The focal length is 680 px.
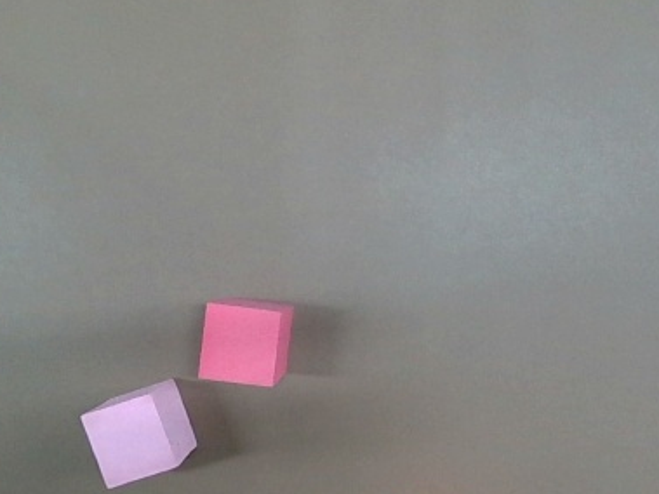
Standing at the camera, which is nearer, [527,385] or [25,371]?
[527,385]

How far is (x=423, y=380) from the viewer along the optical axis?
574 millimetres

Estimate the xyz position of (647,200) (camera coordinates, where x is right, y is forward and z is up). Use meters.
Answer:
(0.270, 0.551, 0.040)

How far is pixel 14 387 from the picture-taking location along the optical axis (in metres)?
0.610

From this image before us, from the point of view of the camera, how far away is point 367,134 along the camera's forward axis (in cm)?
57.5

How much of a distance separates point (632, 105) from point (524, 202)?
0.122 metres

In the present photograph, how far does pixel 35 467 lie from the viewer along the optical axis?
61.0 centimetres

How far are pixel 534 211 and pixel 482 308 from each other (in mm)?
94

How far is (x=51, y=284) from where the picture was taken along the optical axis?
60.6 centimetres

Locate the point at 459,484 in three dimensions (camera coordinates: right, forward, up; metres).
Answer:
(0.114, 0.572, -0.209)

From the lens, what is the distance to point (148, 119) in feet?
1.950

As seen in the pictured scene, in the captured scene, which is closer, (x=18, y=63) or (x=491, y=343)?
(x=491, y=343)

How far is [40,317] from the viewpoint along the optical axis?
60.7cm

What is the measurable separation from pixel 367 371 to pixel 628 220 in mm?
258

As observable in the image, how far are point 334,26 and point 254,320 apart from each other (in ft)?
0.834

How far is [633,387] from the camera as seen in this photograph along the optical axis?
554 mm

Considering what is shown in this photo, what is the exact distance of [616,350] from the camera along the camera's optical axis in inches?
21.86

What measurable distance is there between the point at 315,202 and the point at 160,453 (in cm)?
23.9

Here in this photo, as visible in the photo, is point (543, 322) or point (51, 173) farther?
point (51, 173)

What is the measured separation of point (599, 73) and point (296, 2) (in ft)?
0.854

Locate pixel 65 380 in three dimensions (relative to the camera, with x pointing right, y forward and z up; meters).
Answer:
(-0.230, 0.606, -0.117)
